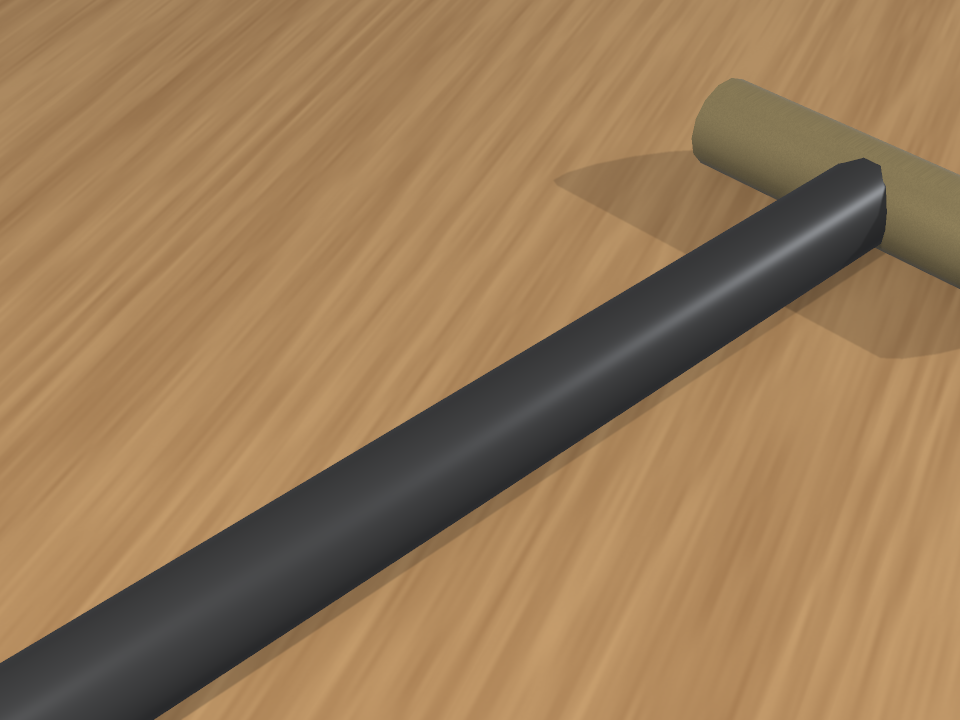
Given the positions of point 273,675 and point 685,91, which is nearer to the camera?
point 273,675

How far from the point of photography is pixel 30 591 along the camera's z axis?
1.139ft

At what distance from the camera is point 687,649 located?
0.33m

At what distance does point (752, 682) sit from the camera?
326mm

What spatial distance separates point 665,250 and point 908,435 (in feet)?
0.31

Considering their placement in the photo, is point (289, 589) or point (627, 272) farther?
point (627, 272)

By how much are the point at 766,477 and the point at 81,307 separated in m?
0.18

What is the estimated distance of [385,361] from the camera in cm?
40.9

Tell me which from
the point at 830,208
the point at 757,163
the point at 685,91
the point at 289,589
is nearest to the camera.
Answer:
the point at 289,589

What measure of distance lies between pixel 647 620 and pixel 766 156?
0.541 feet

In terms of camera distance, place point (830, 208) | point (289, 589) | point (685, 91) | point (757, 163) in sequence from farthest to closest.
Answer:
point (685, 91), point (757, 163), point (830, 208), point (289, 589)

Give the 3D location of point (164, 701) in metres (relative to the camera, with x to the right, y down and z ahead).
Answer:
(-0.060, 0.065, 0.308)

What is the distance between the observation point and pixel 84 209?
1.529 feet

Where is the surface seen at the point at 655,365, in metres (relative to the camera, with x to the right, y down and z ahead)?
(0.041, 0.001, 0.380)

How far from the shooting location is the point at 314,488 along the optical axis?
0.33 meters

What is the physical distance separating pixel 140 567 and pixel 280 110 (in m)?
0.20

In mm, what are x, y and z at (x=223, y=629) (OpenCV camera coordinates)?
(-49, 52, 312)

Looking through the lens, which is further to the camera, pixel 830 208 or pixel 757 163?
pixel 757 163

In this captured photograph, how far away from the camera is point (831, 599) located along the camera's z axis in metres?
0.34

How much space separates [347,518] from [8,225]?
18.2 cm

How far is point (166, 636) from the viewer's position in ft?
1.00

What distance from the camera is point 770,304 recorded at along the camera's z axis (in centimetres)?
40.5

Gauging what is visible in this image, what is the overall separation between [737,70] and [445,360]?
17.9cm
